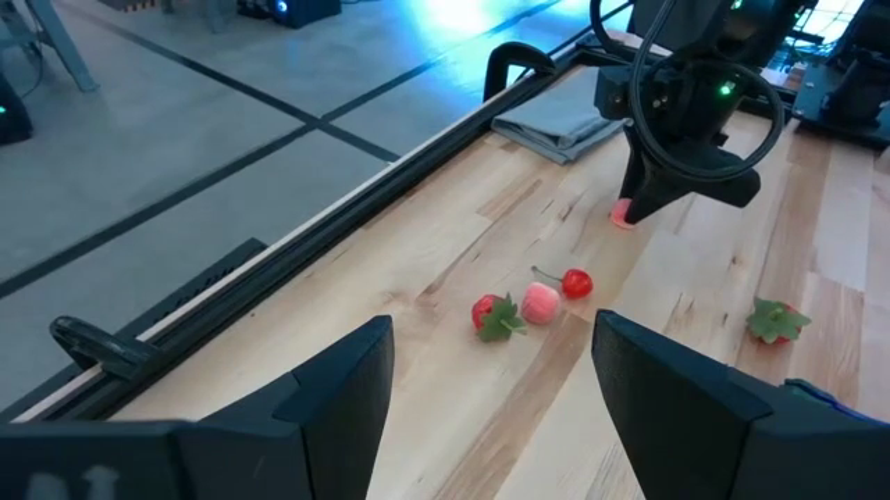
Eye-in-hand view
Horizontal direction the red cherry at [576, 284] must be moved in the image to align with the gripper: left.
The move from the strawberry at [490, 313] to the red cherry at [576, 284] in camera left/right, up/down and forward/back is 0.07 m to the right, 0.02 m up and 0.04 m forward.
